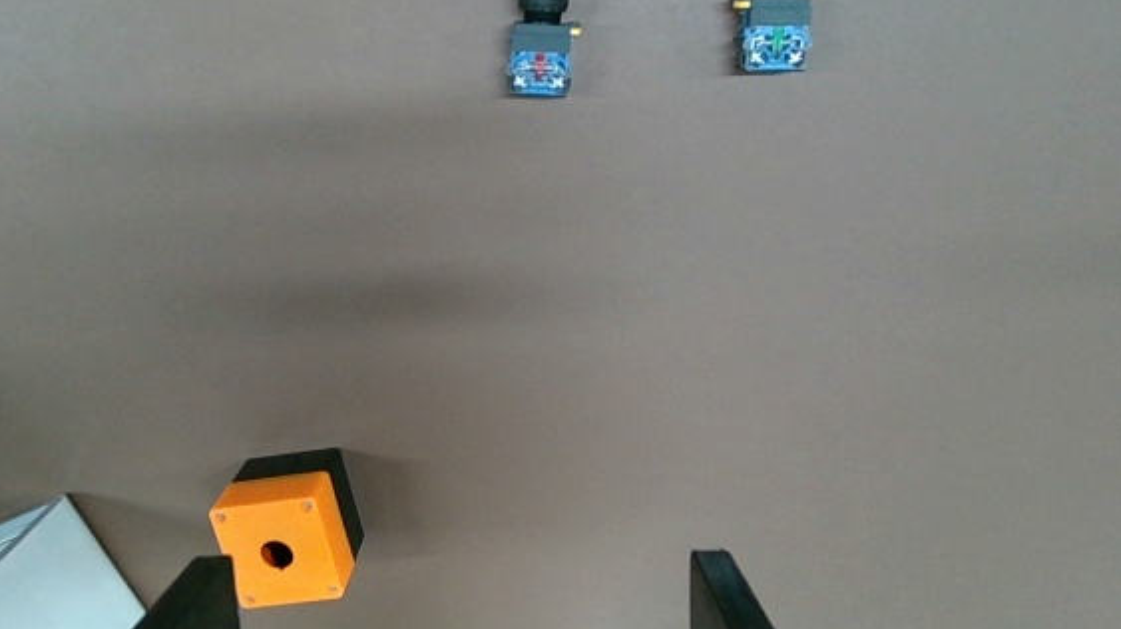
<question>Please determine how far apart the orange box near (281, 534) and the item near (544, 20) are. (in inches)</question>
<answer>14.0 inches.</answer>
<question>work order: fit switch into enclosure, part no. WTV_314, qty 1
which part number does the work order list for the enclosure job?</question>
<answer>the work order lists part number WTV_314.</answer>
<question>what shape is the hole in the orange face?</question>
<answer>the hole is round.</answer>
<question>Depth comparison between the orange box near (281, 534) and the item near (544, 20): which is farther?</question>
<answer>The orange box.</answer>
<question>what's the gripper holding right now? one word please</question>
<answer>nothing</answer>
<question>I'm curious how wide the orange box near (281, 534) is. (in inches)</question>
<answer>3.6 inches.</answer>
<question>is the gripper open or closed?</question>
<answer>the gripper is open, with its two fingers wide apart.</answer>
